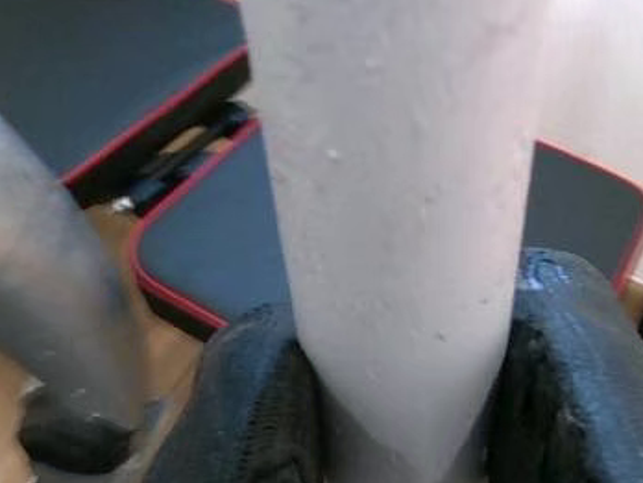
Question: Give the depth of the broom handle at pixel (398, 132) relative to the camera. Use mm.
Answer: Around 57 mm

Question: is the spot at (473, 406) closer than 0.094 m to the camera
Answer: Yes

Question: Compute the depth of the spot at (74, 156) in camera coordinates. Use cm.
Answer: Around 48 cm

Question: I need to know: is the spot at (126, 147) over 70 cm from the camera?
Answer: No

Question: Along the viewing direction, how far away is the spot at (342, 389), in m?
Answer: Around 0.07 m

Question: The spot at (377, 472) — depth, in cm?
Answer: Around 8 cm

